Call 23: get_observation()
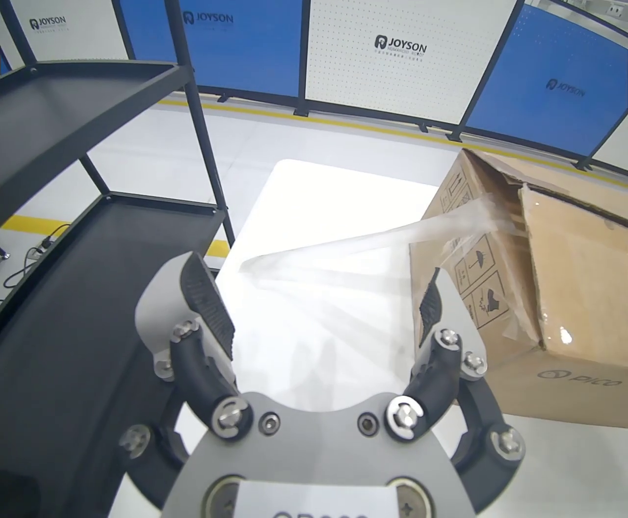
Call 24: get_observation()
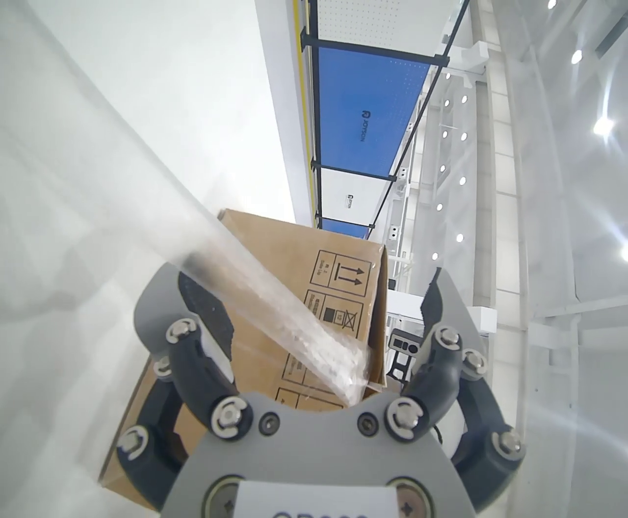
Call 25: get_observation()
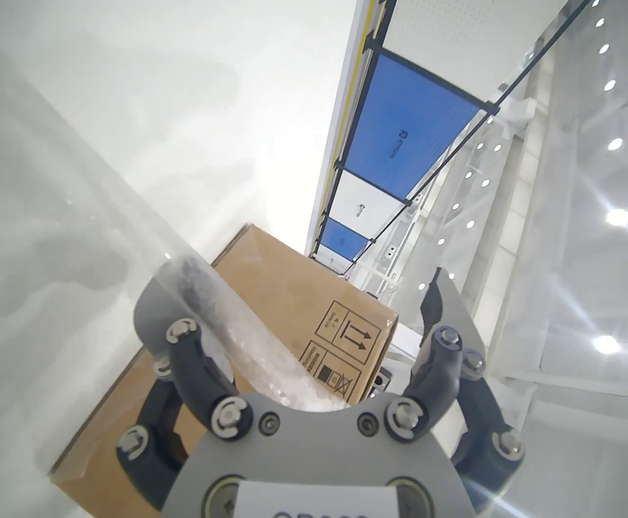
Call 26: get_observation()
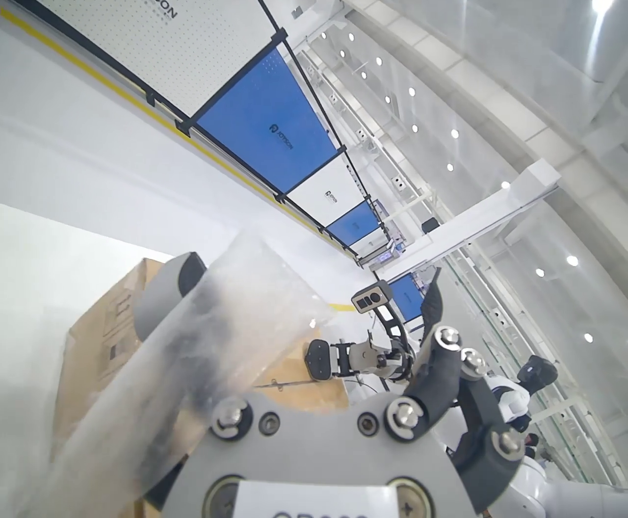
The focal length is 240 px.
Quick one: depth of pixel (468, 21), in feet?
20.3 feet

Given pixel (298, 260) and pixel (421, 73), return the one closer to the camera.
pixel (298, 260)

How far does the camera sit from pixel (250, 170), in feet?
9.0 feet

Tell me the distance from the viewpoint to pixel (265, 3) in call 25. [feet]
0.3 feet

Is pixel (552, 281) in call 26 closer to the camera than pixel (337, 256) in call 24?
no

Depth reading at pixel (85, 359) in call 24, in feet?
0.4 feet

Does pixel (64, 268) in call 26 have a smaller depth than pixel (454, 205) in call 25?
yes

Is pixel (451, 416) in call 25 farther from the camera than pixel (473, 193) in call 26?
no

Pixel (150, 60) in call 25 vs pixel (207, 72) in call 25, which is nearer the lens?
pixel (150, 60) in call 25

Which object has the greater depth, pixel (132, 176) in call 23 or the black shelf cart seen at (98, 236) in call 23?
pixel (132, 176) in call 23

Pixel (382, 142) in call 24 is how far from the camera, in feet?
8.6 feet

